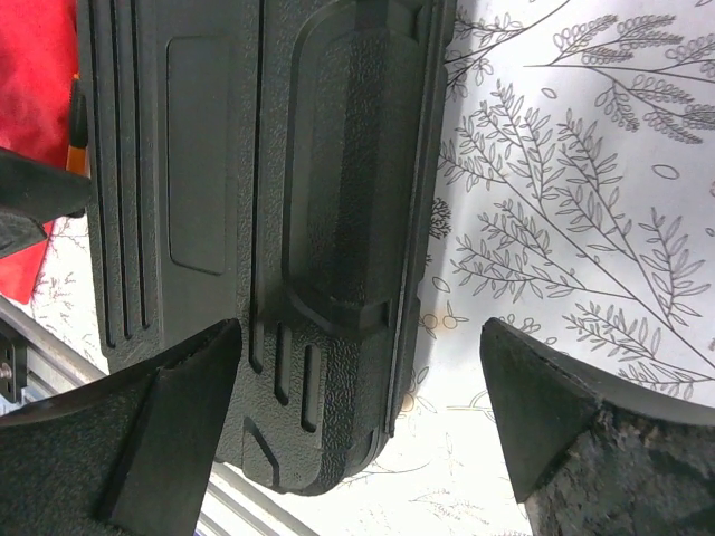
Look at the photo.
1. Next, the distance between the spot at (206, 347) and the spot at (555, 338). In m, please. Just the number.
0.129
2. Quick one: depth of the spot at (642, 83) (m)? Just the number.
0.142
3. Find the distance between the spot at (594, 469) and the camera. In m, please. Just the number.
0.075
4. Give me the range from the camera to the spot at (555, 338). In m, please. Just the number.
0.170
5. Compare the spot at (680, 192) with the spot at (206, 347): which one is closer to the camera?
spot at (206, 347)
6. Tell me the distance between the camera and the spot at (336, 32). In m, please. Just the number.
0.119
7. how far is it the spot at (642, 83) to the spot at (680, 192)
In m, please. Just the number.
0.038
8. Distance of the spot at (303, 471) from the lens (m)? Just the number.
0.156
